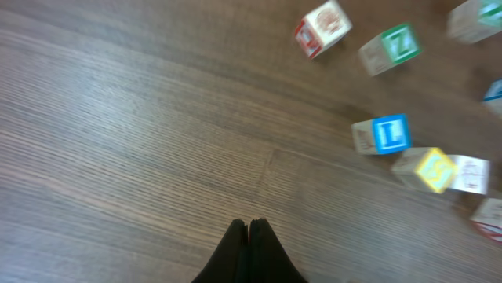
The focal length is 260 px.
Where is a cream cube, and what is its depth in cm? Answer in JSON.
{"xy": [325, 26], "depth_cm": 20.8}
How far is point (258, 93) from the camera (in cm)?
22.7
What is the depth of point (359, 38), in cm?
24.4
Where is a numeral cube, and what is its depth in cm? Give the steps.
Pixel: (393, 47)
Edge pixels: (381, 34), (396, 64)
Apparent span = sqrt((396 - 381)^2 + (64 - 34)^2) = 34 px
True span: about 2.8 cm
Distance from the camera = focal length * true span / apparent span = 260 * 2.8 / 34 = 21.4 cm
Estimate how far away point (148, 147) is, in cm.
21.2
